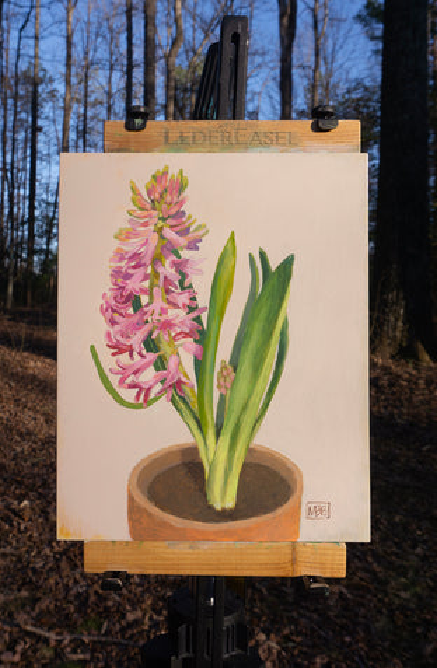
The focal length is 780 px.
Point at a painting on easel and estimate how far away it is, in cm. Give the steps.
Location: (212, 348)
Endpoints: (212, 154), (214, 538)
Span in pixels = √((214 − 212)² + (538 − 154)²) = 384 px
Real span ≈ 33.5 cm
Depth = focal length × real span / span in pixels = 780 × 33.5 / 384 = 68.0 cm
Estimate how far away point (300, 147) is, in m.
0.675
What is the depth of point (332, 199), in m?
0.672
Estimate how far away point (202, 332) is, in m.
0.677
